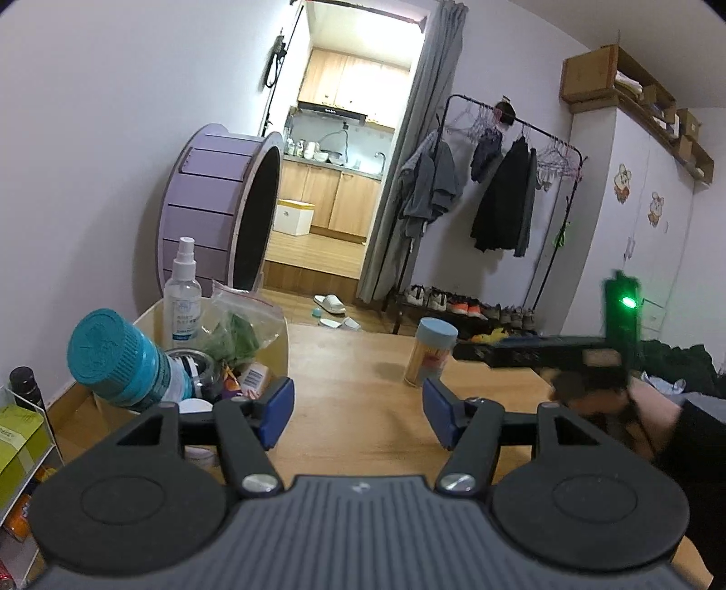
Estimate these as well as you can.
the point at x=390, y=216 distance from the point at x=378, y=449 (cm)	182
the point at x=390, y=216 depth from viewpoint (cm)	198
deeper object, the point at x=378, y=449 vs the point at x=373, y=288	point at x=373, y=288
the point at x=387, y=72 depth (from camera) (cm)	318
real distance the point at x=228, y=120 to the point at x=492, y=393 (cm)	181
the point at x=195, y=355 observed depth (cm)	25
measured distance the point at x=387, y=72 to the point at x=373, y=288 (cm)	274
